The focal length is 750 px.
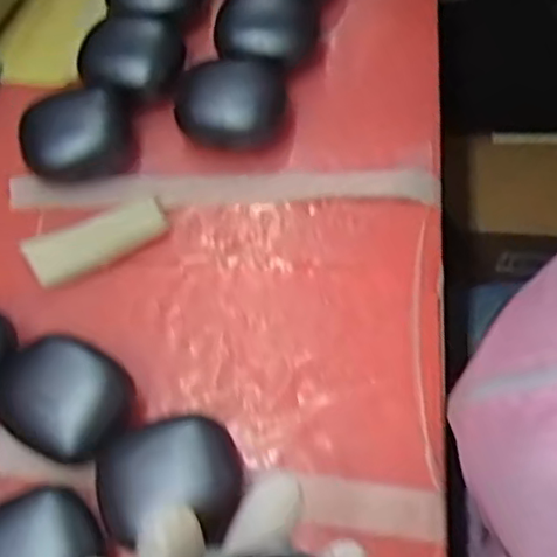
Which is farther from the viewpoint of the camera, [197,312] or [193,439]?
[197,312]

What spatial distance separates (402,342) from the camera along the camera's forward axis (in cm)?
33.8

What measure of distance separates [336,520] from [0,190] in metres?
0.254

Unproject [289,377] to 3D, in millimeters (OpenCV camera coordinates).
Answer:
(5, 44, 329)

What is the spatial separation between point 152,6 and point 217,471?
260mm

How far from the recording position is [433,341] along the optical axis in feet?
1.113

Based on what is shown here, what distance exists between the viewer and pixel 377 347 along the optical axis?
1.105 feet

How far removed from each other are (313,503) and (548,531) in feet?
0.397

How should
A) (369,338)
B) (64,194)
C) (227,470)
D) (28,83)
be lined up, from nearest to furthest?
(227,470)
(369,338)
(64,194)
(28,83)

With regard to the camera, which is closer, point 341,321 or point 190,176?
point 341,321

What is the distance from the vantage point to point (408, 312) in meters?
0.345

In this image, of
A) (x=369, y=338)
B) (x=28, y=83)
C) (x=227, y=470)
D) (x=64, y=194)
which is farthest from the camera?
(x=28, y=83)

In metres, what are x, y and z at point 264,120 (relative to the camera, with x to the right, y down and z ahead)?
(-0.007, -0.080, 0.382)

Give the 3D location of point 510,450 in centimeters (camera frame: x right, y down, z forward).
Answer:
(7.0, 5.2, 22.7)

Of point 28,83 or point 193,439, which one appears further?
point 28,83

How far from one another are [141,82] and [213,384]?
169 millimetres

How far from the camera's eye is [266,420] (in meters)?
0.323

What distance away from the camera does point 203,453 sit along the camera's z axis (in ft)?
0.987

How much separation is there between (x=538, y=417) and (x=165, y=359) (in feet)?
0.567

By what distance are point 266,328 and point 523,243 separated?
0.338 meters

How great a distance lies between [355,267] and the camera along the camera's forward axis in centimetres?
35.4

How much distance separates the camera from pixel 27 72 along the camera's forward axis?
1.381 ft

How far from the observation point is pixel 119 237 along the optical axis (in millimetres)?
366
